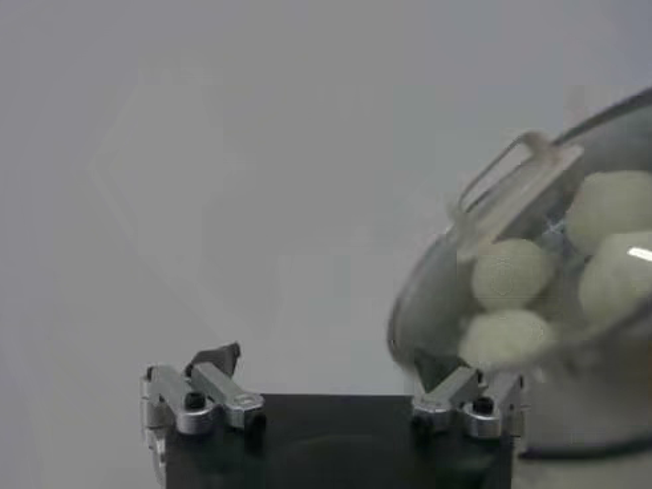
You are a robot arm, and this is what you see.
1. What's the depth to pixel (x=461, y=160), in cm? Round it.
I'd say 70 centimetres.
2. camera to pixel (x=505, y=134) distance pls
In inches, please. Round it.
Roughly 28 inches from the viewpoint.
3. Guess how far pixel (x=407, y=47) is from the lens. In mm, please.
Close to 679 millimetres.
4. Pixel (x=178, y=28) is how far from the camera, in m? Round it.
It's 0.64 metres away.
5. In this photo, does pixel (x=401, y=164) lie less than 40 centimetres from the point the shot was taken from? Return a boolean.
False
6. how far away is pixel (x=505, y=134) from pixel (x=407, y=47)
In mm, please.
Around 206 millimetres, point to point.
